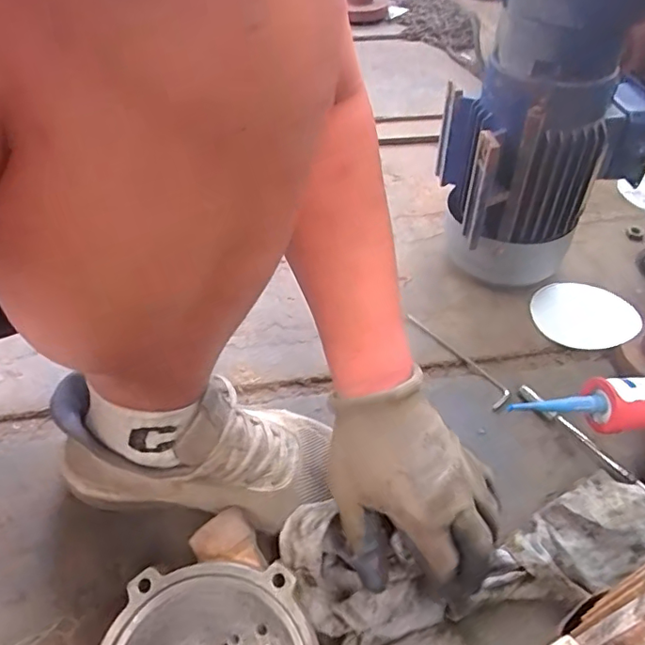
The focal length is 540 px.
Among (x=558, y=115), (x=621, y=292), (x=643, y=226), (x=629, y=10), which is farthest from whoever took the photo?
(x=643, y=226)

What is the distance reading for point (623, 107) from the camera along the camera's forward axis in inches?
22.79

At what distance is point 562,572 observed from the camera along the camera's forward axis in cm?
47.0

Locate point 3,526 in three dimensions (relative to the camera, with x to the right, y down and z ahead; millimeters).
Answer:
(-304, 193, 548)

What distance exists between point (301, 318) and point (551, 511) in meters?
0.364

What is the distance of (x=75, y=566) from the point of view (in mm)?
519

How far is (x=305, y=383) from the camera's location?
643mm

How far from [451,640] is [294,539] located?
0.163 m

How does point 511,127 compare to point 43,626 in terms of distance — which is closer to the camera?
point 43,626

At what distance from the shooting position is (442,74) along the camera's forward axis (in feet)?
4.080

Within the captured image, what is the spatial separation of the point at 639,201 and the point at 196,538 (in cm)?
81.4

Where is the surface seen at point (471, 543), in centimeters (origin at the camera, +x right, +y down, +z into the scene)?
(11.1, 16.2, 40.4)

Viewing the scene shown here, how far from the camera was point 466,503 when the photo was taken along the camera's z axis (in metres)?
0.404

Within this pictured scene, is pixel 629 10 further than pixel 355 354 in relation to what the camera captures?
Yes

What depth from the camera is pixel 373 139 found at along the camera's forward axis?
40.9cm

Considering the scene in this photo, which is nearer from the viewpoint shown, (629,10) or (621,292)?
(629,10)

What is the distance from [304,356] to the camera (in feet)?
2.181

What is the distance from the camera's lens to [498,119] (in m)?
0.579

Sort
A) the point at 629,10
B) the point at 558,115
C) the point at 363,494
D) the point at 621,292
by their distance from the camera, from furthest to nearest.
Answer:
the point at 621,292 > the point at 558,115 > the point at 629,10 > the point at 363,494

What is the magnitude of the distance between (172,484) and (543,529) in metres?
0.335

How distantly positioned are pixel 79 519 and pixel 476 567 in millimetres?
376

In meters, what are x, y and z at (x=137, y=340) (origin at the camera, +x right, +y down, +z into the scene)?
(-0.092, 0.008, 0.278)

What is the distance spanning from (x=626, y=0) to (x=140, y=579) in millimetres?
635
